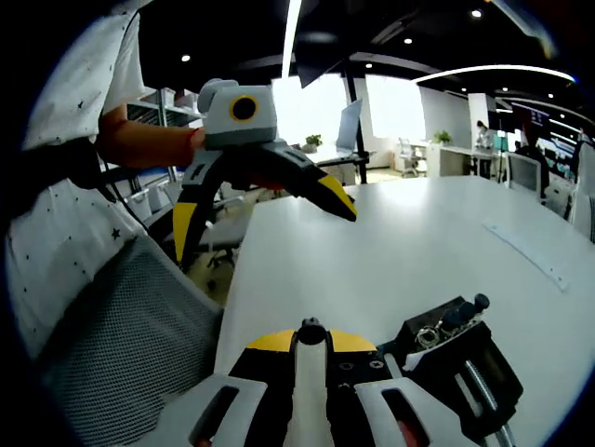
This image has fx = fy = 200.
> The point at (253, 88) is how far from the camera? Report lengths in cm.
14.8 centimeters
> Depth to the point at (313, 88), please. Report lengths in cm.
335.7 centimeters
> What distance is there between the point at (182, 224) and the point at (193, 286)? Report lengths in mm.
161 millimeters
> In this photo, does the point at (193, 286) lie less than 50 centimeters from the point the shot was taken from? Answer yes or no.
Yes
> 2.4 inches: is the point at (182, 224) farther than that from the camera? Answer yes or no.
Yes
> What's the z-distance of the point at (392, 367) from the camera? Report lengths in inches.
6.1 inches
